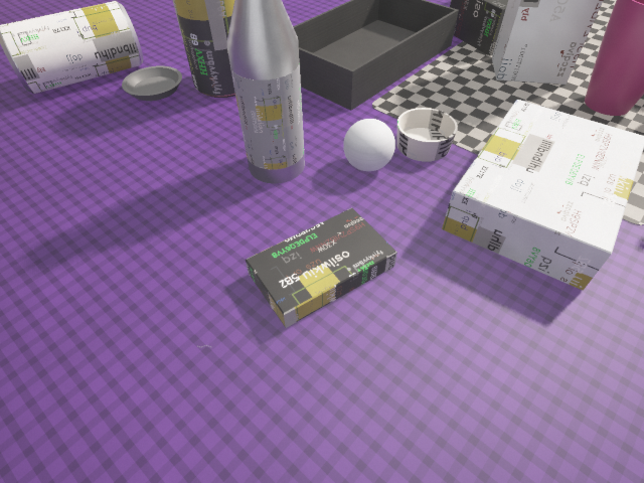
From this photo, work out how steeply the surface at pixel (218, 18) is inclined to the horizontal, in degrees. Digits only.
90
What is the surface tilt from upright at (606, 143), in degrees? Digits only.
90
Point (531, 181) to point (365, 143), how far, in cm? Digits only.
12.3
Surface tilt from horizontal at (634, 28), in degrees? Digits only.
84
